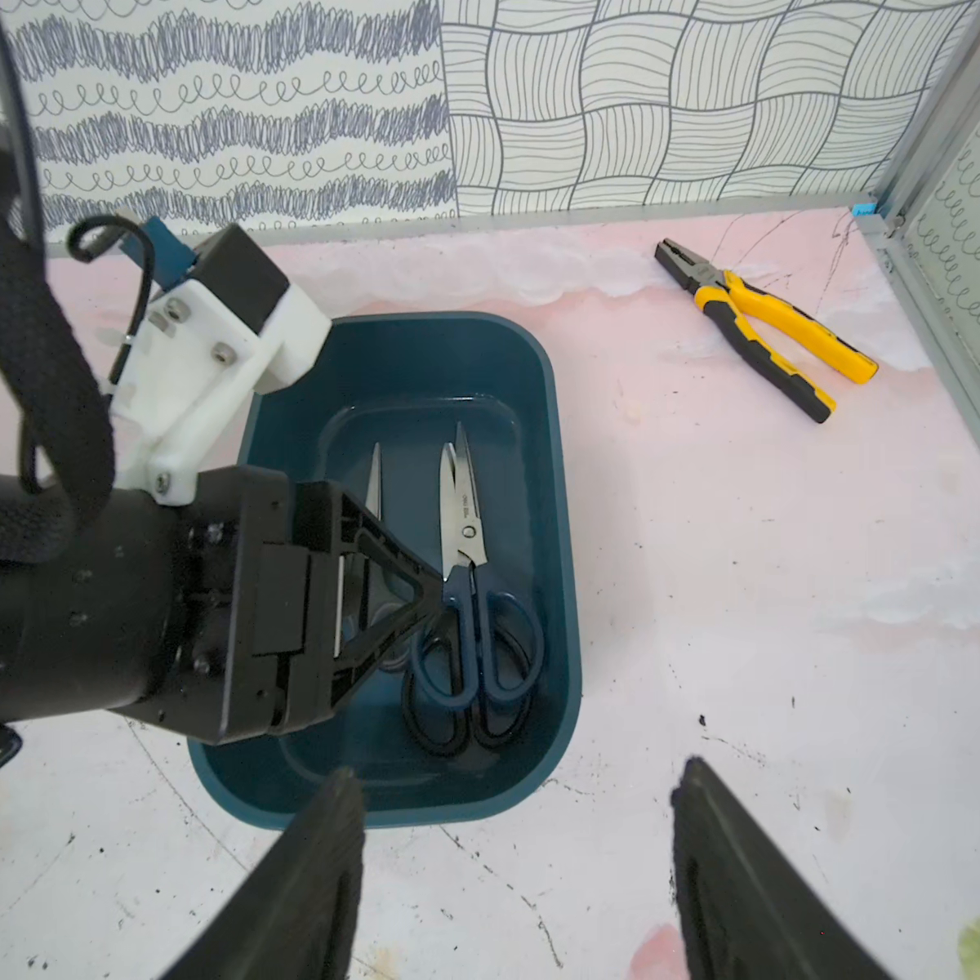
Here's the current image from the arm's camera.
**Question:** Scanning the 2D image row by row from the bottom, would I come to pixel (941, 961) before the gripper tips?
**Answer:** yes

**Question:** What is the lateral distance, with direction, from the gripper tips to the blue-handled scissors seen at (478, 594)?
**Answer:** 19 mm left

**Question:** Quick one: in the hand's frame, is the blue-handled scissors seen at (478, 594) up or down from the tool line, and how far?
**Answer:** 91 mm down

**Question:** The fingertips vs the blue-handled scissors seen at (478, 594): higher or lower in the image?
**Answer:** lower

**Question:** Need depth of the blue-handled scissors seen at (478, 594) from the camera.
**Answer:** 288 mm

